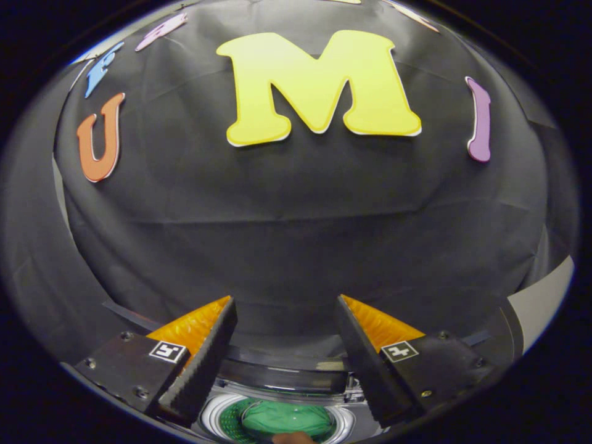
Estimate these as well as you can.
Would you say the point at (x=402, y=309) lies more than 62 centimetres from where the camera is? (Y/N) N.
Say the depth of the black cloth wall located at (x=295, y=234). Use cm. 40.0 centimetres.
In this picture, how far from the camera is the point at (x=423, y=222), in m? 0.370 metres.
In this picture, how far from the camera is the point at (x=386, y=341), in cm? 8.0 centimetres.
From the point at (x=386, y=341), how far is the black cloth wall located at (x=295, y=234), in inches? 12.9 inches.
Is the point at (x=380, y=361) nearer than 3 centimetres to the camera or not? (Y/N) N.
